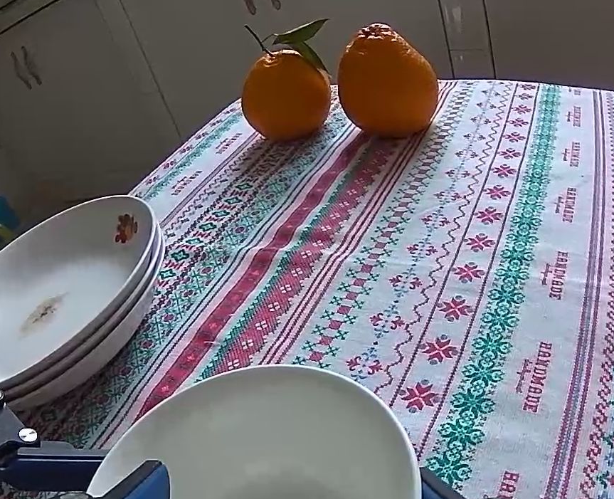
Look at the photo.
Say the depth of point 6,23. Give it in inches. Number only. 52.3
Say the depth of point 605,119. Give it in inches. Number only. 15.5
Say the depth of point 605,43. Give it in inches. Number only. 33.4
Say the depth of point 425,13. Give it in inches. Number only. 38.4
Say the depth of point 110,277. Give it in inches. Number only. 14.1
